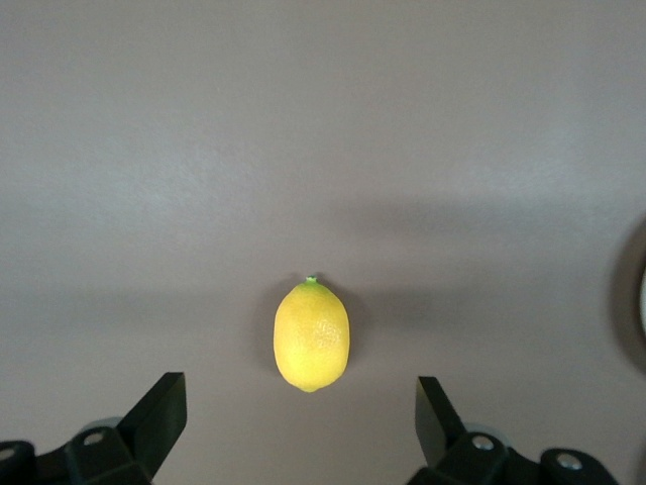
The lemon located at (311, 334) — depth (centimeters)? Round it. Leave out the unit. 29
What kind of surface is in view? It's a plain, smooth grey surface with soft shadows on it.
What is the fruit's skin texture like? Slightly dimpled and shiny
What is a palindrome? It's a word or phrase that reads the same forwards and backwards.
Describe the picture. A yellow lemon with a green tip lies on a plain grey surface between two black gripper fingers, with part of a pale object at the right edge.
